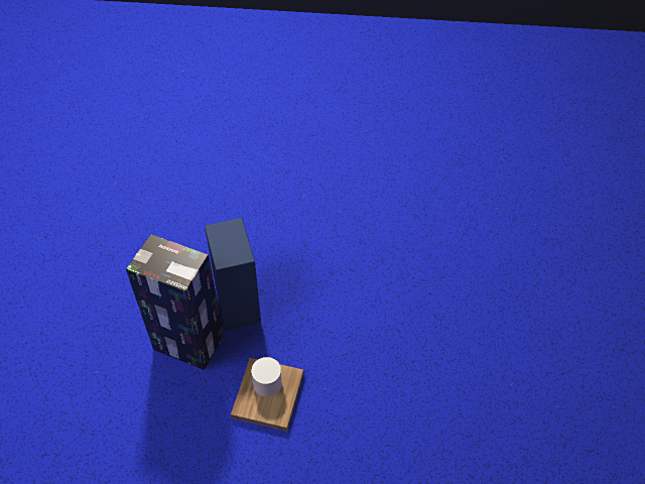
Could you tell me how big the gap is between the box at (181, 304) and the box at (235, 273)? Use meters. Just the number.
0.008
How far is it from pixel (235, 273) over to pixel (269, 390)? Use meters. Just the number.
0.144
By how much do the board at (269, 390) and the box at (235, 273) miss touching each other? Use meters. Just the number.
0.051
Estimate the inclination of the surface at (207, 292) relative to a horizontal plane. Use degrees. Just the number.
90
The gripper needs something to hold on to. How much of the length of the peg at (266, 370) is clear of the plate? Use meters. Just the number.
0.036
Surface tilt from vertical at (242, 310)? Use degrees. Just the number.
0
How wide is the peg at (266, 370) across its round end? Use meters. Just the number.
0.034
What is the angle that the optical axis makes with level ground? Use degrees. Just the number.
53
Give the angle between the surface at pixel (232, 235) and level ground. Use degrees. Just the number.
0
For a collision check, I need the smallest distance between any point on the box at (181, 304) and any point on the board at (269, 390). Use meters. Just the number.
0.047
